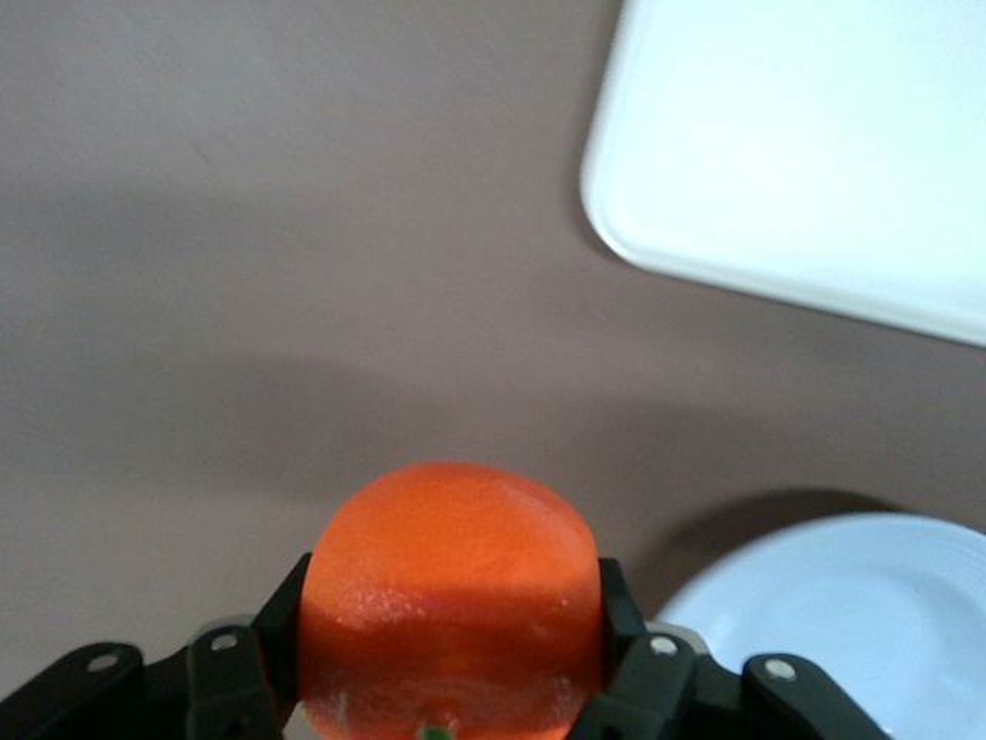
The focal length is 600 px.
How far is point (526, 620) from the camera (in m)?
0.123
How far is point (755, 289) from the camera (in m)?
0.263
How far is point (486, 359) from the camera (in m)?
0.282
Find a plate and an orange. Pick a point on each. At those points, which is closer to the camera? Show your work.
Plate: pixel (874, 597), depth: about 31.3 cm
Orange: pixel (450, 620), depth: about 12.1 cm
Compare the depths: 12.1 < 31.3
Closer: orange
